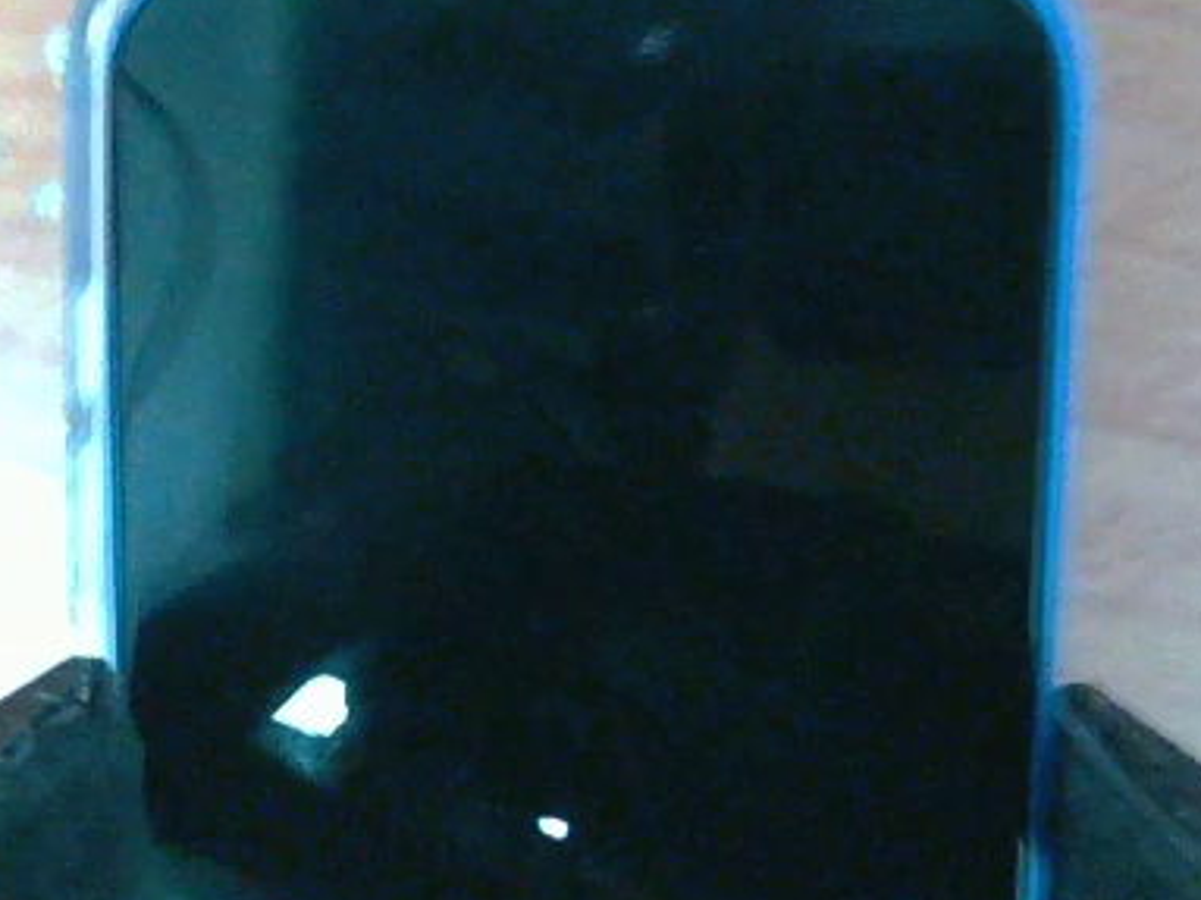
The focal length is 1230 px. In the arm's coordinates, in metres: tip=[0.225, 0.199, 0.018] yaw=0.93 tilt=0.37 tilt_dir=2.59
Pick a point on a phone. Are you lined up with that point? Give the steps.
Phone: pixel (569, 437)
Going straight down, the gripper lands at: (587, 699)
Offset right in the picture: about -0.001 m
Offset up in the picture: about 0.022 m
Picture right, in the arm's axes = (cos(yaw), sin(yaw)) = (cos(0.93), sin(0.93)) = (0.598, 0.802)
Picture up, in the arm's axes = (-sin(yaw), cos(yaw)) = (-0.802, 0.598)
Move = offset right * picture right + offset up * picture up = -0.001 * (0.598, 0.802) + 0.022 * (-0.802, 0.598) = (-0.018, 0.012) m
New position = tip + move = (0.225, 0.199) + (-0.018, 0.012) = (0.207, 0.211) m
Length of the move = sqrt((-0.018)^2 + 0.012^2) = 0.022 m
Lined up (within 0.02 m)? 0.022 >= 0.02, so no
